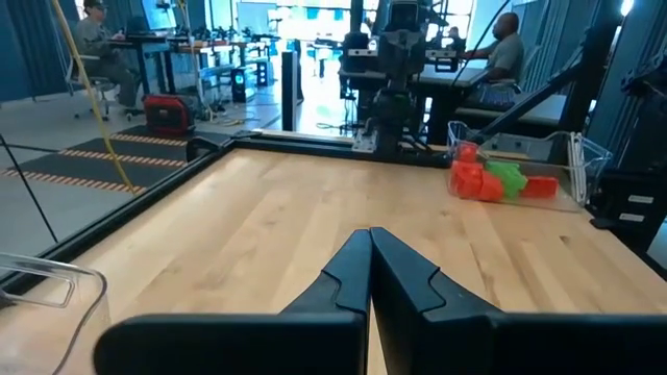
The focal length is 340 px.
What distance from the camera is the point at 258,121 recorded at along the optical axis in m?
4.481

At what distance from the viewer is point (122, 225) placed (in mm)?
481

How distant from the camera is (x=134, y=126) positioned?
13.404ft

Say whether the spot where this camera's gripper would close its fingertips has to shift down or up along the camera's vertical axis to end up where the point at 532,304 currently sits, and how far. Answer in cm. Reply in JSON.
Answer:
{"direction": "down", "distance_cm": 10.8}

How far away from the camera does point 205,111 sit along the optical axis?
4.496 meters

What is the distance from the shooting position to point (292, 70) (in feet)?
11.737

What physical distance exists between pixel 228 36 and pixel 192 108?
129.0 cm

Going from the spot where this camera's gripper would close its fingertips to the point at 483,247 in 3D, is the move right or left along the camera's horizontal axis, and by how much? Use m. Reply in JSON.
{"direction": "right", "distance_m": 0.197}

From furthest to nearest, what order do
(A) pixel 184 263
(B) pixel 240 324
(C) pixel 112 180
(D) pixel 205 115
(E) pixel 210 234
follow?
(D) pixel 205 115, (C) pixel 112 180, (E) pixel 210 234, (A) pixel 184 263, (B) pixel 240 324

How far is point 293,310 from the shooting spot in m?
0.059

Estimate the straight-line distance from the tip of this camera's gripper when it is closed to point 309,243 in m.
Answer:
0.365

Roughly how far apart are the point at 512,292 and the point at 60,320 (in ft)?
1.567

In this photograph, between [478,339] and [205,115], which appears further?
[205,115]

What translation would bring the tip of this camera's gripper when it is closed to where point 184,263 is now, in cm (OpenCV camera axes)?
(-19.6, 7.0, 30.5)

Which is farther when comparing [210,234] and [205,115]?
[205,115]

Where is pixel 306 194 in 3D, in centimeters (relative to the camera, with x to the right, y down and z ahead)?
(-5.2, 0.6, 60.6)

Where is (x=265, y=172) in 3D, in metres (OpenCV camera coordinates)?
(-0.145, -0.038, 0.690)

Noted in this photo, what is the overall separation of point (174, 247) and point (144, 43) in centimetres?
451.9

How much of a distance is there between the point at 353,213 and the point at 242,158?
331 mm

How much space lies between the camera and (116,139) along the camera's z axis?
11.947ft

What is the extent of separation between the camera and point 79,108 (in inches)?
184.47

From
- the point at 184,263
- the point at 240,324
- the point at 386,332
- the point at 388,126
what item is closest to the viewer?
the point at 240,324

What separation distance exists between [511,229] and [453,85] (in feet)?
2.237

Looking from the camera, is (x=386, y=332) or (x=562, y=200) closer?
(x=386, y=332)

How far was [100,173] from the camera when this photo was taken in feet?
9.209

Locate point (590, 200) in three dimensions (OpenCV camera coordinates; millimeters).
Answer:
(481, 18, 632)

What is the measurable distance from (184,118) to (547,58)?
3780 millimetres
